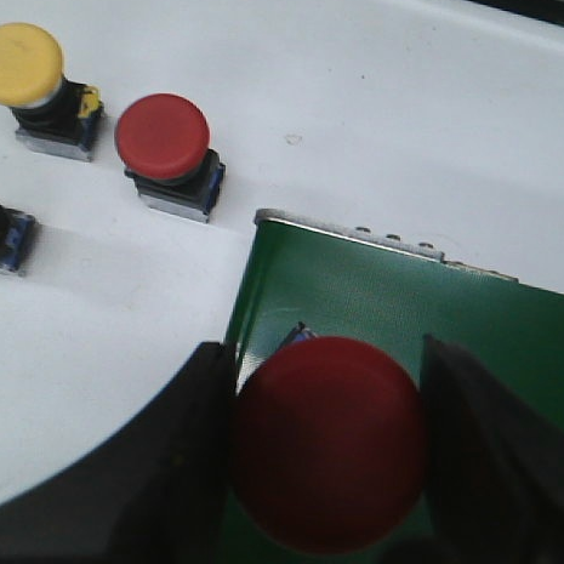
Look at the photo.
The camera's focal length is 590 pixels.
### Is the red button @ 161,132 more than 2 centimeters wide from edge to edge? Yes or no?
Yes

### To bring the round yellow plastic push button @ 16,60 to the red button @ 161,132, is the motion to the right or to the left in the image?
Right

